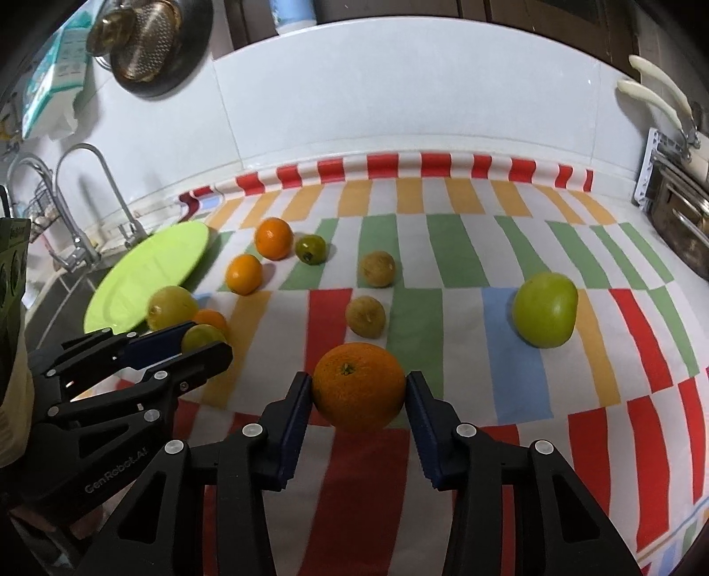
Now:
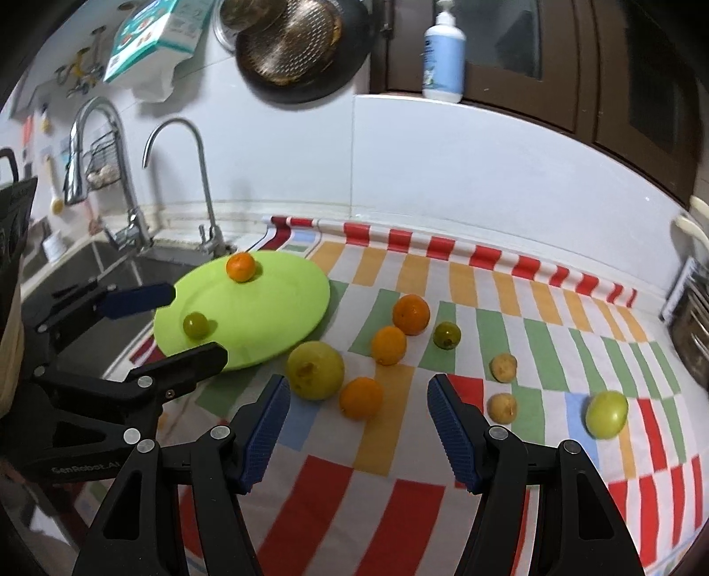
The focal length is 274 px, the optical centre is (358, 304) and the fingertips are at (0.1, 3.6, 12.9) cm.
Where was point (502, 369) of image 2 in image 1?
[368, 270]
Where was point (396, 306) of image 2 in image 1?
[256, 235]
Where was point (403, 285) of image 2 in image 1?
[286, 216]
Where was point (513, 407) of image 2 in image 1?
[371, 313]
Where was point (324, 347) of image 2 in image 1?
[170, 289]
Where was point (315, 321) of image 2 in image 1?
[186, 272]
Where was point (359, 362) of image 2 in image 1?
[221, 298]
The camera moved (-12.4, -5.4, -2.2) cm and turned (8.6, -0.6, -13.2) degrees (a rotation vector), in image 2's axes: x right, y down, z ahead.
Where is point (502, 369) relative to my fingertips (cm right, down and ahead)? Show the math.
Same point in image 1: (368, 270)
Lens distortion: too large to triangulate
Depth by eye: about 22.7 cm
Right of the camera: about 13.6 cm
Down from the camera: about 6.1 cm
From the fingertips = (right, down, depth) - fingertips = (13.6, 6.1, 22.7) - (0.1, 3.6, 12.9) = (13.5, 2.5, 9.8) cm
Would the fingertips close on that exact spot? no
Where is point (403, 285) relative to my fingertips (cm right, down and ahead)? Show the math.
Same point in image 1: (286, 216)
Lens distortion: small
Without the rotation = (286, 216) rotated by (-8.6, 0.6, 13.2) degrees = (308, 246)
Parallax in x = 308 - 403 = -95 px
Pixels from centre = 308 - 358 = -50 px
Depth = (focal length * move right - pixels from centre * move ahead) / parallax = (274 * (-12.4) - (-50) * (-2.2)) / (-95) = (-3397.6 - 110) / (-95) = -3507.6 / (-95) = 36.9 cm
Right of the camera = (x - centre x) * depth / focal length = (403 - 358) * 36.9 / 274 = 6.1 cm
Down from the camera = (y - centre y) * depth / focal length = (285 - 304) * 36.9 / 274 = -2.6 cm
From the fingertips = (right, down, depth) - fingertips = (6.1, -2.6, 36.9) - (0.1, 3.6, 12.9) = (6.0, -6.2, 24.0) cm
Would the fingertips close on that exact spot? no
